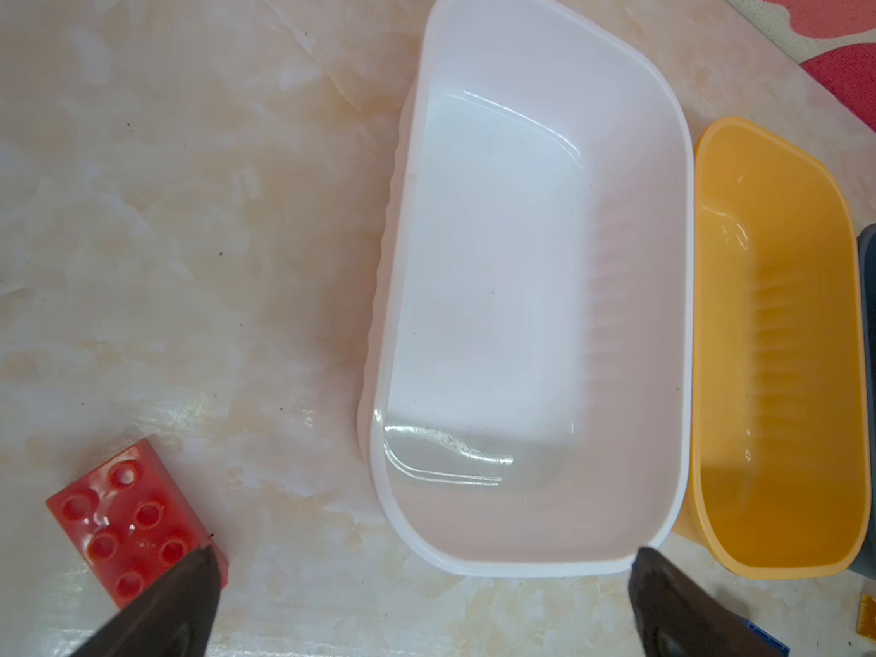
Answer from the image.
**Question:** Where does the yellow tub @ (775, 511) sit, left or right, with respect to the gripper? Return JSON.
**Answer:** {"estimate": "right"}

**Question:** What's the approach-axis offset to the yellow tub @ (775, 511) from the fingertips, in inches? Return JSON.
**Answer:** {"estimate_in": 5.7}

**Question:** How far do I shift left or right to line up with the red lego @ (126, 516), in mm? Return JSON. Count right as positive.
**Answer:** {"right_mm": -110}

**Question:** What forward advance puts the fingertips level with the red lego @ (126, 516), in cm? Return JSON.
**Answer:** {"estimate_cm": 5.2}

